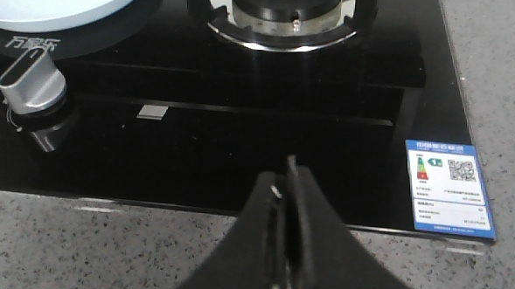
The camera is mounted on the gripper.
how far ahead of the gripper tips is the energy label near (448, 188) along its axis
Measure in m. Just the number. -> 0.133
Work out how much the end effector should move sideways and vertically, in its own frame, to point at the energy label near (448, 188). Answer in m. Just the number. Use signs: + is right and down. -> [0.103, 0.084]
